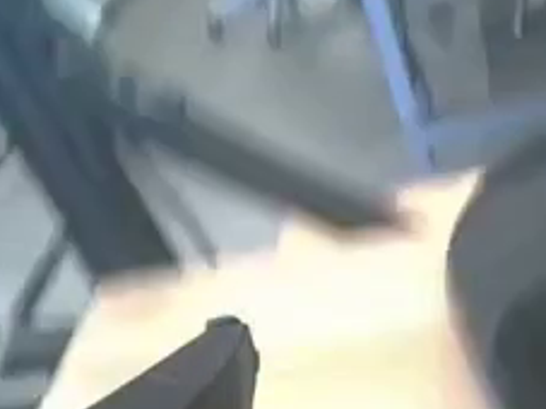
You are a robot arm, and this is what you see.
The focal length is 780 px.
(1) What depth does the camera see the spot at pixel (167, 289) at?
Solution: The z-distance from the camera to the spot at pixel (167, 289) is 13.3 inches.
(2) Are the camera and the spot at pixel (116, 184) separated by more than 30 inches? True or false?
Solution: false
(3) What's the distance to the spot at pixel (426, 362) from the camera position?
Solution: The camera sees the spot at pixel (426, 362) at a depth of 9.9 inches.
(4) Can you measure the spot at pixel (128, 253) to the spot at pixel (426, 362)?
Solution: Measured in 3D, the distance from the spot at pixel (128, 253) to the spot at pixel (426, 362) is 6.3 inches.
